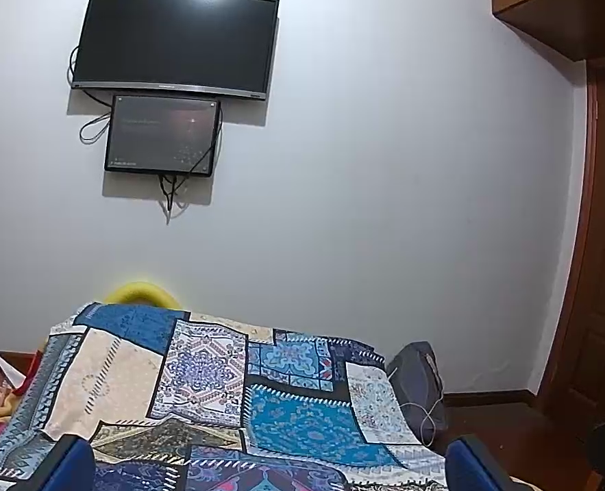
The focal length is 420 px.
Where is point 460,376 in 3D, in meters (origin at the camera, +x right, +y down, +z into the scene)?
(0.833, 0.650, 2.011)

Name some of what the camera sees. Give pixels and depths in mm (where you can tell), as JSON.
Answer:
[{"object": "wall TV", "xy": [173, 43], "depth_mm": 1402}, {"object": "patchwork cloth", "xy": [269, 426]}]

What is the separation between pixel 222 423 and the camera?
67.1 cm

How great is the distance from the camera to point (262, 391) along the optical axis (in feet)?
2.626

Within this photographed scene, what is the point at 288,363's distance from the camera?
35.54 inches

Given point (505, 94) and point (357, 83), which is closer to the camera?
point (357, 83)

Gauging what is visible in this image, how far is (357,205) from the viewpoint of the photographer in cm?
173.3

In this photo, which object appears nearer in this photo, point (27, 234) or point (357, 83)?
point (27, 234)

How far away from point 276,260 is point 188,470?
1264 mm

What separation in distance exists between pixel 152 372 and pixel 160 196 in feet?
3.032

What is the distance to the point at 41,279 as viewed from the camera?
4.729 feet

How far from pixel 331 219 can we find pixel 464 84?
0.938m

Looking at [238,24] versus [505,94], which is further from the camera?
[505,94]

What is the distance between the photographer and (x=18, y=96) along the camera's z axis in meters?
1.330

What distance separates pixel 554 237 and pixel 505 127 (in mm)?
669

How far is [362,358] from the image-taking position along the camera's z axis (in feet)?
3.235

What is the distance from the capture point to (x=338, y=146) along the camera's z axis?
5.519ft

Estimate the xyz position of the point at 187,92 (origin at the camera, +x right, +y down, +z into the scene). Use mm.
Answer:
(-410, -582, 1455)
